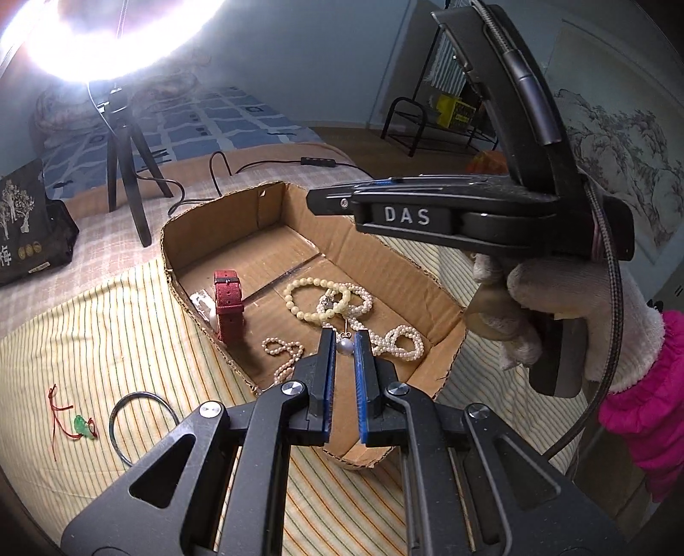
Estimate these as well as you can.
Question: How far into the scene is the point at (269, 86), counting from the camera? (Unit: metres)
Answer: around 1.326 metres

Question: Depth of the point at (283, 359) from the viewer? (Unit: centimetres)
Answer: around 21.5 centimetres

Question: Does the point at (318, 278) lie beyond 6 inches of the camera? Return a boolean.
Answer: true

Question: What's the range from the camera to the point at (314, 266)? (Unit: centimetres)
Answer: around 29.9 centimetres

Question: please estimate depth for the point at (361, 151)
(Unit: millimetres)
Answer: around 1574 millimetres

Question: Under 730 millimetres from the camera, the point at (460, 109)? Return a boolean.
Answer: false

